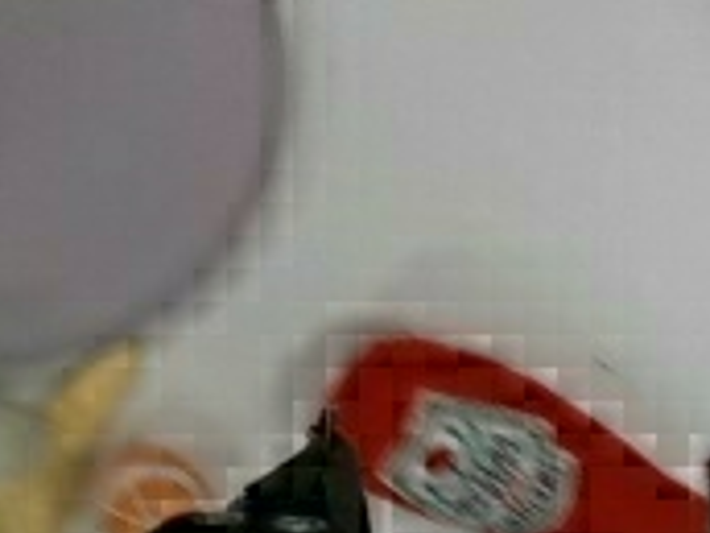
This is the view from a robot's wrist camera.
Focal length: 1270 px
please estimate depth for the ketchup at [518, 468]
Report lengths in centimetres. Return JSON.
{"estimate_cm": 57.2}

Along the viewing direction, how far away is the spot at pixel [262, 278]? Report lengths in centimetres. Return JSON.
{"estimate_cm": 57.8}

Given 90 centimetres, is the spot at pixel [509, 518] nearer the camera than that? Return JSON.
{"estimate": true}

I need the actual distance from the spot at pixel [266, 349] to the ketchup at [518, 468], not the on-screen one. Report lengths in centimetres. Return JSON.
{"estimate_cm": 12.5}

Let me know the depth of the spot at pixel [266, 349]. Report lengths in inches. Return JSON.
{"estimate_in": 22.8}

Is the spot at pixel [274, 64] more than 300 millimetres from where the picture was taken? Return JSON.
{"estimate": true}

